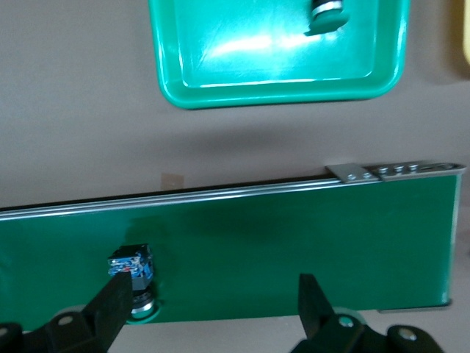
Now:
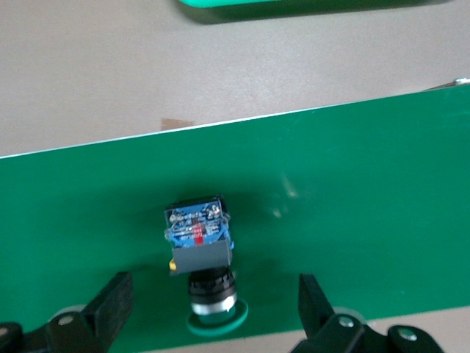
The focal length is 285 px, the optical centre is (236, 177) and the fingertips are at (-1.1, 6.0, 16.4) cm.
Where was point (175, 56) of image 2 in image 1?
[172, 131]
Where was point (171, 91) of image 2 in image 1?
[168, 156]
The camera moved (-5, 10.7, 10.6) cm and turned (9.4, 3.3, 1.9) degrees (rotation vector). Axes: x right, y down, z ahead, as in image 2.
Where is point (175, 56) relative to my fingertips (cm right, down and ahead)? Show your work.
In image 1: (172, 131)
Lens distortion: small
With the camera's turn undone = (172, 131) rotated by (-9.4, -3.3, -1.9) degrees = (155, 180)
Parallax in y = 180 - 56 = 124 px
Pixels from centre = 180 - 177 = 3 px
Depth = (focal length · move down - pixels from centre · move ahead) / parallax = (285 · 10.7 - 3 · 10.6) / 124 = (3049.5 - 31.8) / 124 = 3017.7 / 124 = 24.3 cm
Right of the camera ≈ -5.3 cm
Down from the camera ≈ -10.5 cm
Offset = (right, down, depth) - fingertips = (-5.3, -10.5, 24.3) - (-1.1, 6.0, 16.4) = (-4.2, -16.5, 7.9) cm
Between the fingers? no
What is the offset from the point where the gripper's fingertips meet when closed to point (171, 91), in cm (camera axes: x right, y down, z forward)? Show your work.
In image 1: (168, 156)
Lens distortion: small
With the camera's turn undone = (168, 156) rotated by (-9.4, -3.3, -1.9) degrees = (150, 205)
Parallax in y = 205 - 91 = 114 px
Pixels from centre = 205 - 177 = 28 px
Depth = (focal length · move down - pixels from centre · move ahead) / parallax = (285 · 10.7 - 28 · 10.6) / 114 = (3049.5 - 296.8) / 114 = 2752.7 / 114 = 24.1 cm
Right of the camera = (x - centre x) · depth / focal length = (171 - 236) · 24.1 / 285 = -5.5 cm
Down from the camera = (y - centre y) · depth / focal length = (91 - 177) · 24.1 / 285 = -7.3 cm
Offset = (right, down, depth) - fingertips = (-5.5, -7.3, 24.1) - (-1.1, 6.0, 16.4) = (-4.4, -13.3, 7.7) cm
Between the fingers? no
